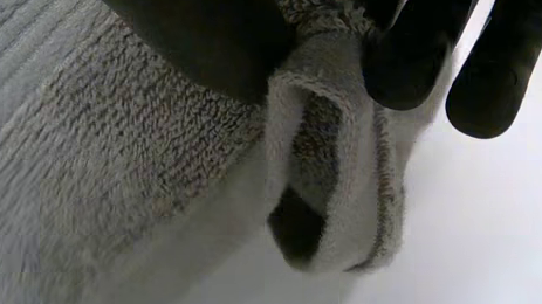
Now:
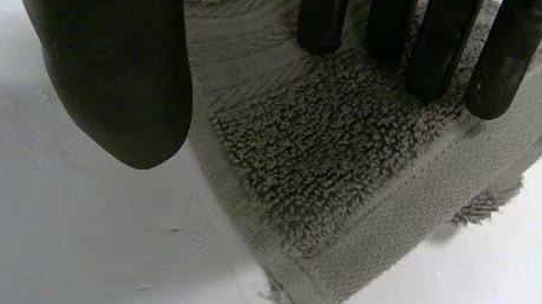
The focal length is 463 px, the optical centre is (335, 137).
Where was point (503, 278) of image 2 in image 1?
out of view
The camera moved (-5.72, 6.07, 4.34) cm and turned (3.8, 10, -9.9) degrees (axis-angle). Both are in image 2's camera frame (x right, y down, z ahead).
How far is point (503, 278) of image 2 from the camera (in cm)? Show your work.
Same point in image 1: out of view, so can't triangulate
Estimated depth ≈ 19.8 cm
